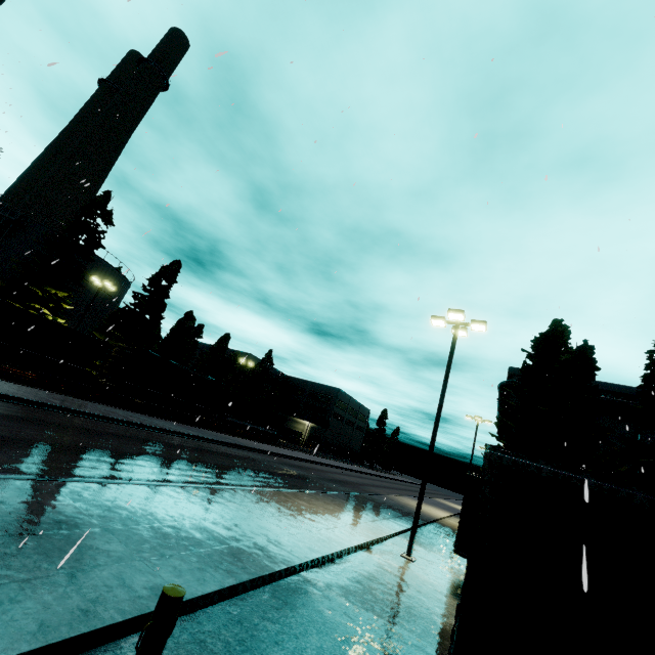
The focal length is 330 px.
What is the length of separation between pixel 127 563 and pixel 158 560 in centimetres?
56

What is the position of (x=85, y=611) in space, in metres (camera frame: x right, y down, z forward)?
(-3.00, 3.52, 4.05)

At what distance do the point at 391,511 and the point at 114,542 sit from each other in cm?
1976

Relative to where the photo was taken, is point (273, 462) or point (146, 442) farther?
point (273, 462)

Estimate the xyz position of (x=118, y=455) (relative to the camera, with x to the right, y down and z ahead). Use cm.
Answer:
(-822, 504, 1286)

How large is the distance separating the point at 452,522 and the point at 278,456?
1763cm

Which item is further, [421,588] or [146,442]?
[146,442]

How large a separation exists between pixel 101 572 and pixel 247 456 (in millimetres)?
22120

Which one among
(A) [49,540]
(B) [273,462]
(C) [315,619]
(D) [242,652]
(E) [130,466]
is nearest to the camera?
(D) [242,652]

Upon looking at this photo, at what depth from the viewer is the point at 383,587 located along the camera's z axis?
28.3 feet

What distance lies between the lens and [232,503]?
10906mm

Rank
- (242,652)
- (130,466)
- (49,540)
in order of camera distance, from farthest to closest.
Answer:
(130,466) → (49,540) → (242,652)

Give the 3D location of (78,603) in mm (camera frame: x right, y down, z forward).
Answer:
(-3157, 3494, 4148)

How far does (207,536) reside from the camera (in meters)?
7.52

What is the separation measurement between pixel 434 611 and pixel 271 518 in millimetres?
5228

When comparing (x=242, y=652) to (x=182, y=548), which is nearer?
(x=242, y=652)

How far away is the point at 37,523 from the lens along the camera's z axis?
562cm

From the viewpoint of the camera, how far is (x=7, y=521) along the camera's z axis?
538cm

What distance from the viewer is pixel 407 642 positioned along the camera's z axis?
6.36m

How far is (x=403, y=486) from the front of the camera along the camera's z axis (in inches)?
2346

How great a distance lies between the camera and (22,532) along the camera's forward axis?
521cm

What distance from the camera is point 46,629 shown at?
3604 millimetres

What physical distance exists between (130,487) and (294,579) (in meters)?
5.06
